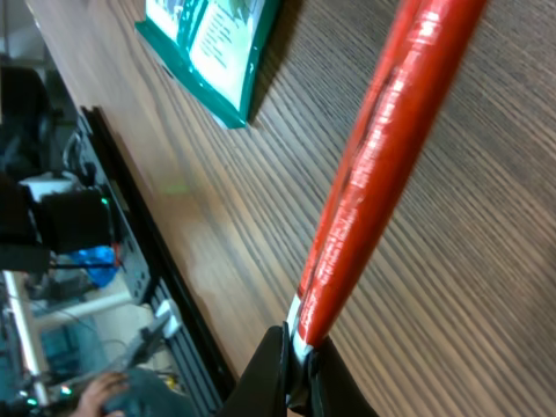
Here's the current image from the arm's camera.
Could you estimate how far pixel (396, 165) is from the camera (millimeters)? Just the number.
61

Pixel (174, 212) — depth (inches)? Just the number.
14

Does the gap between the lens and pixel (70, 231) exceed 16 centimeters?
yes

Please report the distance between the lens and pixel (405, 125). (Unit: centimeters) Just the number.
6

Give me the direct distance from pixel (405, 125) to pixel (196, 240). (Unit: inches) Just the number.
11

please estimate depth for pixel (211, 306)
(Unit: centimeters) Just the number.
33

